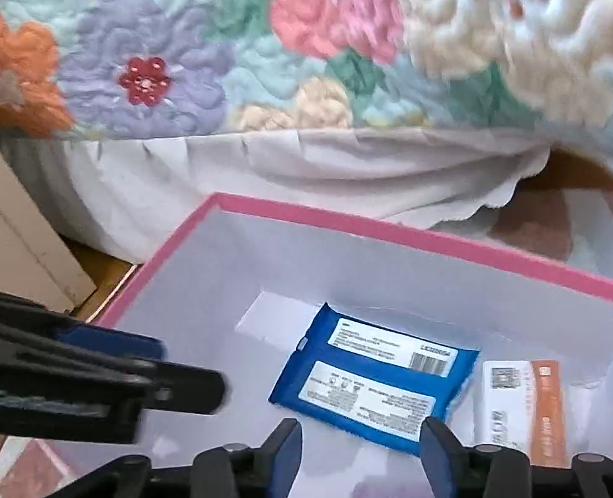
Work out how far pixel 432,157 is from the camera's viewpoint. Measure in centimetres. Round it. 32 centimetres
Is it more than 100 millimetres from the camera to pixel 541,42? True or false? True
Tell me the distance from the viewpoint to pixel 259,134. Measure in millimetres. 362 millimetres
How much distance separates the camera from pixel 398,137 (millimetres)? 317 millimetres
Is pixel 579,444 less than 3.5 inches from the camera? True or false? False
